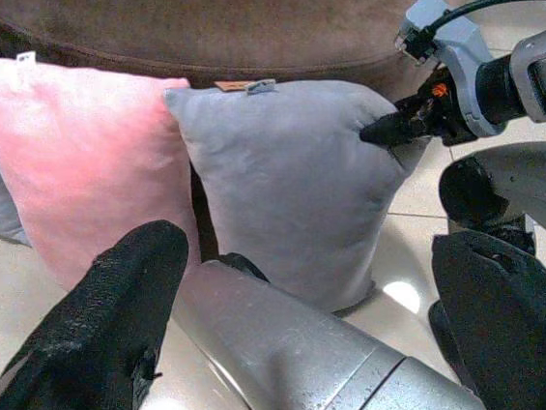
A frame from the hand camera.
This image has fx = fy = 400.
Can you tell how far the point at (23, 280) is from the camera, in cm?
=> 66.9 centimeters
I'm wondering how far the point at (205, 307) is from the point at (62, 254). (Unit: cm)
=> 35.4 centimeters
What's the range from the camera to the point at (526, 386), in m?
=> 0.068 meters
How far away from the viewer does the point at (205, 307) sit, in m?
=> 0.272 meters
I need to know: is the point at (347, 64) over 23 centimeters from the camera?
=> Yes
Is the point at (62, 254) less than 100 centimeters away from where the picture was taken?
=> Yes
